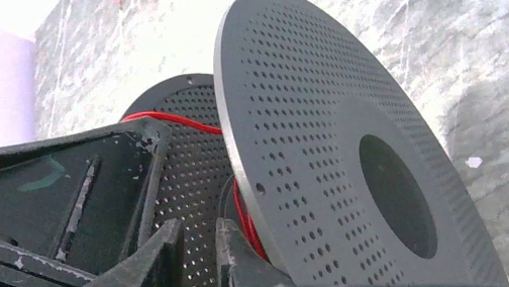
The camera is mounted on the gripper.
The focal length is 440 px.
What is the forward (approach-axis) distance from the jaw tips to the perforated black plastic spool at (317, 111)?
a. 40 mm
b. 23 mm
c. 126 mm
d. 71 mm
a. 40 mm
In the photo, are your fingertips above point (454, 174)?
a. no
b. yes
a. no
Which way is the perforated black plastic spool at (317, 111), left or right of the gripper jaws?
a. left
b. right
b. right
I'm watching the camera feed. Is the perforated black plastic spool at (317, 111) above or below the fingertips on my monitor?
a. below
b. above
b. above
